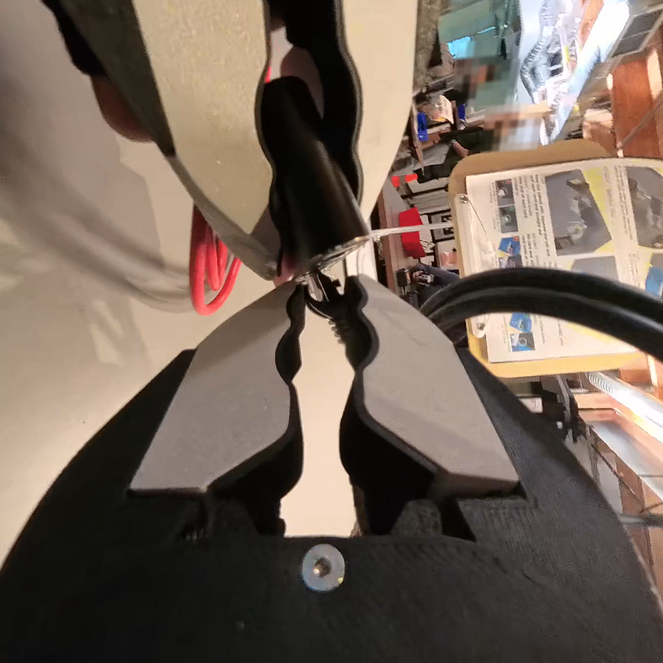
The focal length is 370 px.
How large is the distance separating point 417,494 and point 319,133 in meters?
0.099

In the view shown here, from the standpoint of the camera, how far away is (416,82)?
0.355ft

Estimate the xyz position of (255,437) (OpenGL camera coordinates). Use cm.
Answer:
(-1.5, -2.0, -7.3)

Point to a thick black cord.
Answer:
[608,321]

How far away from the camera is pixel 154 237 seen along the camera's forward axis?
19.5cm

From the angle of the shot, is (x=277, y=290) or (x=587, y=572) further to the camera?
(x=277, y=290)

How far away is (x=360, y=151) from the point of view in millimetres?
111

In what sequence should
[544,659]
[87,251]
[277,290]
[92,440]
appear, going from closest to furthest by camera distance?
[544,659]
[92,440]
[277,290]
[87,251]

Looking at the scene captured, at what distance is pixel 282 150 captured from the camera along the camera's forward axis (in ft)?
0.349

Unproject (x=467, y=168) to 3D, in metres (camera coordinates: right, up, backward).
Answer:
(0.207, 0.253, -0.559)

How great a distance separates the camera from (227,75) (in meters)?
0.083

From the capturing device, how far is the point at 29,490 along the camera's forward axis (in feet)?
0.441

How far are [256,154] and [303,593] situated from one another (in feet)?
0.312

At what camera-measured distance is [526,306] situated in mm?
90

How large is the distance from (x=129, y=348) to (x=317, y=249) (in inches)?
4.66

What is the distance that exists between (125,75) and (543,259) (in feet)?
1.923

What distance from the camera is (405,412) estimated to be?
0.257 feet

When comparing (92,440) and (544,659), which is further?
(92,440)
